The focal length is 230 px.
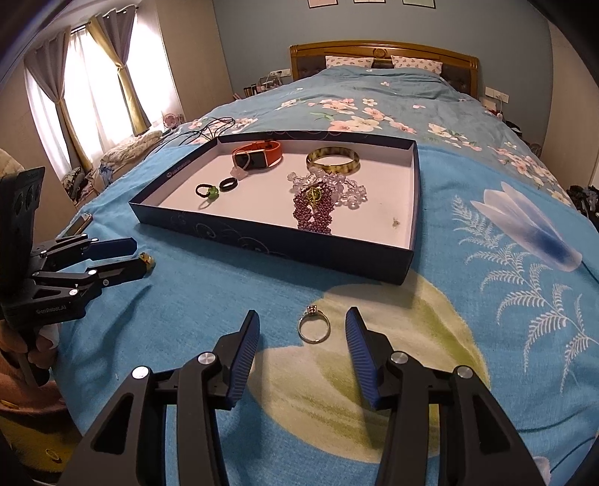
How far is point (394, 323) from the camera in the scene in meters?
0.120

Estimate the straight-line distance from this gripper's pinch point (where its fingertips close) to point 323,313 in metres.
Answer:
0.013

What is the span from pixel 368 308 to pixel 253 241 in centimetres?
9.1

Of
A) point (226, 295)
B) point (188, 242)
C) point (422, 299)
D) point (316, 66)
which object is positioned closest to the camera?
point (422, 299)

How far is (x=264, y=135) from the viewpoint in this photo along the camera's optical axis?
0.293 meters

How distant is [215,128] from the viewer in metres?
0.857

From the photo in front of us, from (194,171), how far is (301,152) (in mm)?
161

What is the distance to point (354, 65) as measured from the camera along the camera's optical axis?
1393 mm

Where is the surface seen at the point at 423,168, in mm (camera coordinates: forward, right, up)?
(231, 146, 108)

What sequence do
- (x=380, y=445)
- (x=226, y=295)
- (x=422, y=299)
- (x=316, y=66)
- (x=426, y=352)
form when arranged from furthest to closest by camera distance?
(x=316, y=66)
(x=226, y=295)
(x=422, y=299)
(x=426, y=352)
(x=380, y=445)

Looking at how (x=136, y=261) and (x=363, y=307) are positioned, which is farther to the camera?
(x=136, y=261)

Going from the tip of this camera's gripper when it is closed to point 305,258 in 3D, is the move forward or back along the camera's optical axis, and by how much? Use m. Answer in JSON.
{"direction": "forward", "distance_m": 0.025}

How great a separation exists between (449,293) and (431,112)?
3.365 feet

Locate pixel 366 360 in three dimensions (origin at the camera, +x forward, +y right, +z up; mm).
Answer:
(82, 26, -40)

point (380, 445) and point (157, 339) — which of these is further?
point (157, 339)

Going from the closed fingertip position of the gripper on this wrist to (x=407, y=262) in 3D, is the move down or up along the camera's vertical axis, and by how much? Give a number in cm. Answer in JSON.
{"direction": "up", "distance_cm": 3.5}

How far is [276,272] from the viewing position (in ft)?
0.519

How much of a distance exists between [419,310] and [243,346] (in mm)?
100

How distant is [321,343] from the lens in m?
0.121

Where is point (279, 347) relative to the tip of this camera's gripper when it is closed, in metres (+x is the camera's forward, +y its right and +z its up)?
(-0.007, -0.013, -0.013)

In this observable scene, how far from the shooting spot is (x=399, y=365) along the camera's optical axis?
0.070 metres

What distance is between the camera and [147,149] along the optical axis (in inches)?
65.28

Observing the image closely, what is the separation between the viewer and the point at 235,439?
87 millimetres

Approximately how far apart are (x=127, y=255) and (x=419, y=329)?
0.260m

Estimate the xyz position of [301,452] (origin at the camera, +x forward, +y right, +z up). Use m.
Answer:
(0.081, 0.000, -0.093)

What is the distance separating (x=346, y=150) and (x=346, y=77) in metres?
1.655

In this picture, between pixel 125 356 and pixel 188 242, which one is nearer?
pixel 125 356
